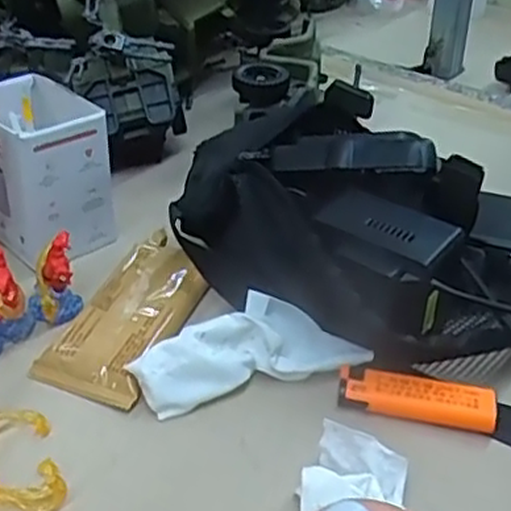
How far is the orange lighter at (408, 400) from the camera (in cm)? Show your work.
Opposite edges: (339, 385), (497, 414)
Real size ~ 8.3 cm
Apparent size = sqrt((497 - 339)**2 + (414 - 385)**2) = 161 px
Focal length ~ 750 px
Depth = focal length * real size / apparent size = 750 * 8.3 / 161 = 38.7 cm
